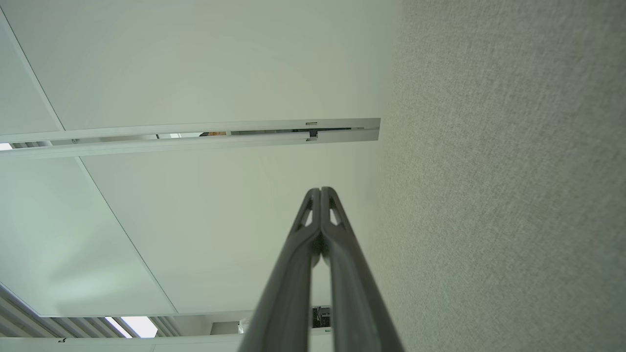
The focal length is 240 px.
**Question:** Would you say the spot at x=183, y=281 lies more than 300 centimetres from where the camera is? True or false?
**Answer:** False.

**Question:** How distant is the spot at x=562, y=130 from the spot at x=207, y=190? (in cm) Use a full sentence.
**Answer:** The estimated distance from the spot at x=562, y=130 to the spot at x=207, y=190 is 89.9 centimetres.

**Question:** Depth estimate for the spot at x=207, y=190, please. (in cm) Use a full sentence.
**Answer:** The estimated depth of the spot at x=207, y=190 from the camera is 85.6 centimetres.

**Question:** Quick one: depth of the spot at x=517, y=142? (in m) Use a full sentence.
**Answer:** From where the picture was taken, the spot at x=517, y=142 is about 0.148 metres away.

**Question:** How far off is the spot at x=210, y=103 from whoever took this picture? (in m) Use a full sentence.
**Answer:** Seen from the camera, the spot at x=210, y=103 lies at a depth of 0.700 metres.

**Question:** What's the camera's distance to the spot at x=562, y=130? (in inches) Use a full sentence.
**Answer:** Measured from the camera, the spot at x=562, y=130 is 4.8 inches away.

